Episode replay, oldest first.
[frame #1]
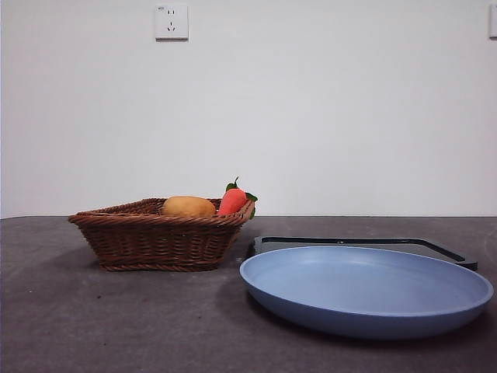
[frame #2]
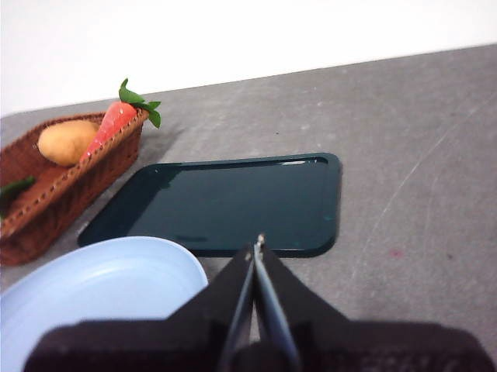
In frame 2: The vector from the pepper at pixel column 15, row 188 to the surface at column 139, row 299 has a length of 12in.
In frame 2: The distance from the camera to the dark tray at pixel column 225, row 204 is 15in.
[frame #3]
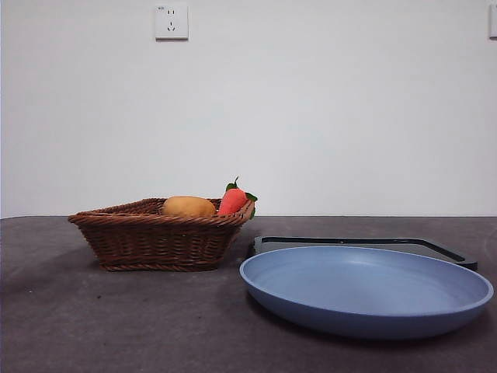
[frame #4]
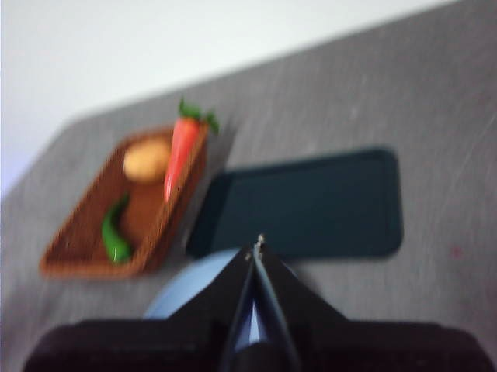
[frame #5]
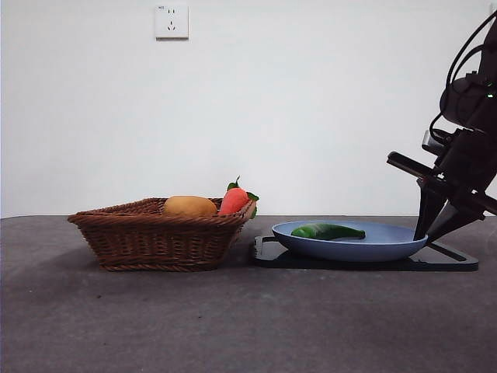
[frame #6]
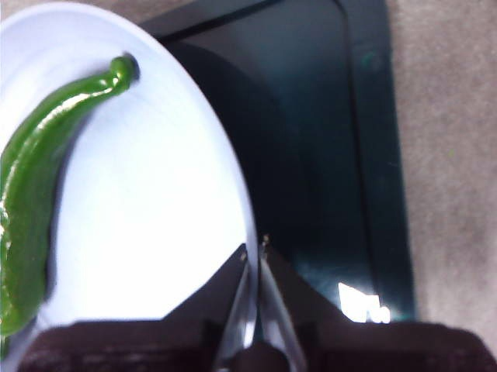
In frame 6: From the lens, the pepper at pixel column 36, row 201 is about 7in away.
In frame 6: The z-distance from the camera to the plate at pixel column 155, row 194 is 6in.
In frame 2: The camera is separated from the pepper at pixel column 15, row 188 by 18in.
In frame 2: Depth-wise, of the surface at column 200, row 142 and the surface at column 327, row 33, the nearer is the surface at column 200, row 142.
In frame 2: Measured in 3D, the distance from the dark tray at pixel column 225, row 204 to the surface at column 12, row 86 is 31in.
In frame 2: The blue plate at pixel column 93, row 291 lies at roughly 12in from the camera.
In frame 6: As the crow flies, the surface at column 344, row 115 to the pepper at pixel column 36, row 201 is 6in.
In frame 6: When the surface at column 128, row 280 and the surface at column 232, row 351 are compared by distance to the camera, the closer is the surface at column 232, row 351.
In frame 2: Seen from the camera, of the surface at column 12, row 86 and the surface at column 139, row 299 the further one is the surface at column 12, row 86.
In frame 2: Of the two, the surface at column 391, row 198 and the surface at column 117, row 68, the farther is the surface at column 117, row 68.
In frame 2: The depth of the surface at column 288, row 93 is 24in.
